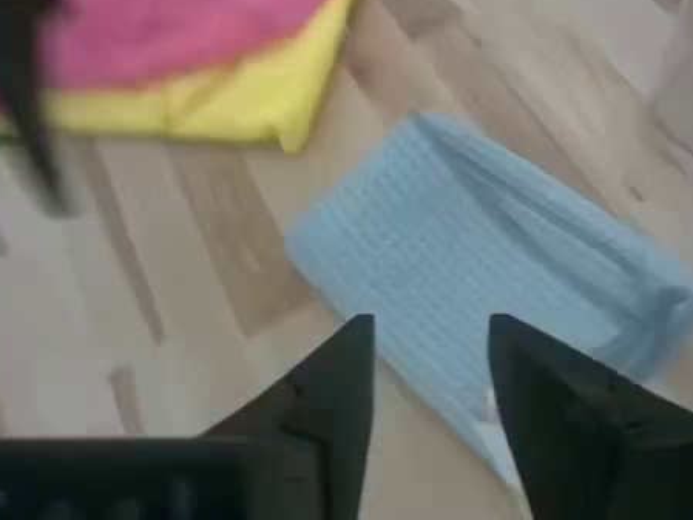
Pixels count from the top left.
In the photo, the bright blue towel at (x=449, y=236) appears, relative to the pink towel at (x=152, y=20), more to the right.
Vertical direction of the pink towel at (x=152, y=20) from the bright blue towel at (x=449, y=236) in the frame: up
